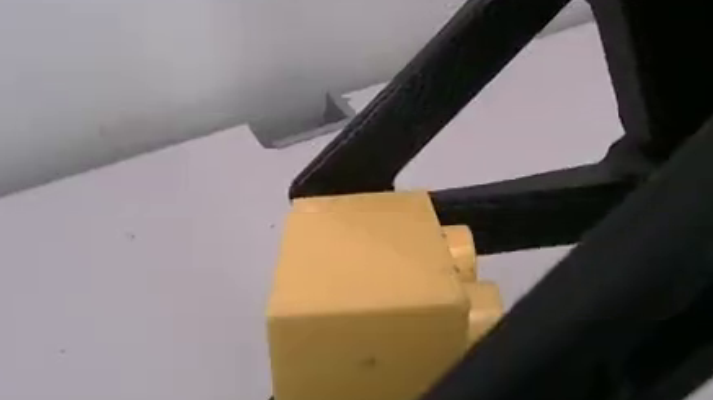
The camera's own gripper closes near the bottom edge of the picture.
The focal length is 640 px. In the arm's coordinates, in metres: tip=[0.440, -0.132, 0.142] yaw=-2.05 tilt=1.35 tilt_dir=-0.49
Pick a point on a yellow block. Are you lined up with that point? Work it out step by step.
Yellow block: at (367, 374)
Where the gripper would land if it went straight down: (399, 397)
Error right in the image ≈ -0.005 m
Error up in the image ≈ -0.015 m, after correcting for the viewing angle (in raw pixels, the point is above the landing spot)
Image right, in the arm's axes = (cos(yaw), sin(yaw)) = (cos(-2.05), sin(-2.05)) = (-0.461, -0.887)
Image up, in the arm's axes = (-sin(yaw), cos(yaw)) = (0.887, -0.461)
Move = error right · image right + error up · image up = -0.005 · (-0.461, -0.887) + (-0.015) · (0.887, -0.461) = (-0.011, 0.011) m
Goal = tip + move = (0.440, -0.132) + (-0.011, 0.011) = (0.429, -0.121) m
Distance to move = √((-0.011)² + 0.011²) = 0.016 m
Lined up (within 0.02 m)? 0.016 < 0.02, so yes
